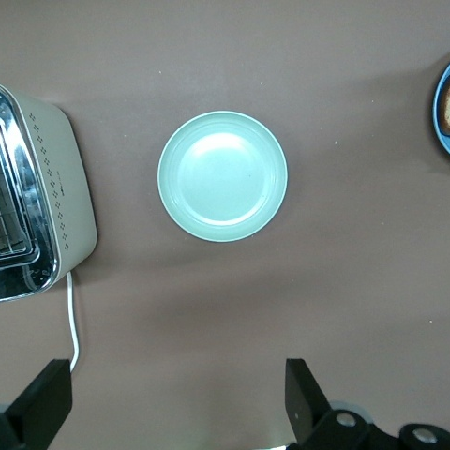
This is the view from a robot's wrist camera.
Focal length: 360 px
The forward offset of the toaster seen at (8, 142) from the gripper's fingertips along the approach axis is 24 cm.
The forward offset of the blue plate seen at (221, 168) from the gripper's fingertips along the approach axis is 42 cm.
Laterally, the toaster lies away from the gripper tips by 20 cm left.
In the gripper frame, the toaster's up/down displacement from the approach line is 14 cm up.
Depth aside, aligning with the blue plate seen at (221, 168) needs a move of 4 cm right and 12 cm up.
